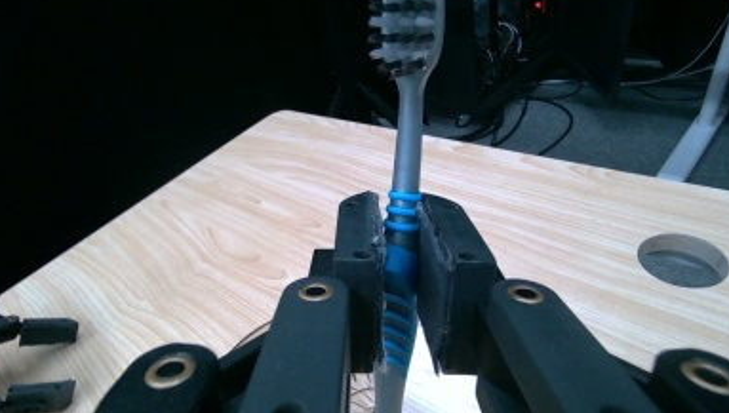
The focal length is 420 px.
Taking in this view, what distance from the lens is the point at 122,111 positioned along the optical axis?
31.02 inches

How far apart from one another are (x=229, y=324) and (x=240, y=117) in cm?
78.3

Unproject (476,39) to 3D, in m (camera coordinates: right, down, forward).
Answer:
(0.435, -0.649, 1.613)

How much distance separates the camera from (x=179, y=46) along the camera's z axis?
86.8 cm

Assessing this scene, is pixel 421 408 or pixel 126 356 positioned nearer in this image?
pixel 421 408

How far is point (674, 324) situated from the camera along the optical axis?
0.25 metres

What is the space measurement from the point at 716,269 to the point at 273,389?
34.1 centimetres

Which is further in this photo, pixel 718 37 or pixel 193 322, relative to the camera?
pixel 718 37

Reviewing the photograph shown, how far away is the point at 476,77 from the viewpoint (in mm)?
1599

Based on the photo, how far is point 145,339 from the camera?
0.35m

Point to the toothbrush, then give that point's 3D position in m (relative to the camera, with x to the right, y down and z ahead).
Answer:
(408, 130), at (0.010, -0.018, 0.096)

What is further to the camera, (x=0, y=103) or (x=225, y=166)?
(x=0, y=103)

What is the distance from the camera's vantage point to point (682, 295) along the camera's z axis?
0.26 meters

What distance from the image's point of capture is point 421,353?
27.4 centimetres

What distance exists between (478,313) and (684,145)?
64.59 inches

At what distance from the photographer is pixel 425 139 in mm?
485

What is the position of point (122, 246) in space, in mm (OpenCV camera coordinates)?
(-275, 46, 466)

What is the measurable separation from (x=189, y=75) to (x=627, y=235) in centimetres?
87.4
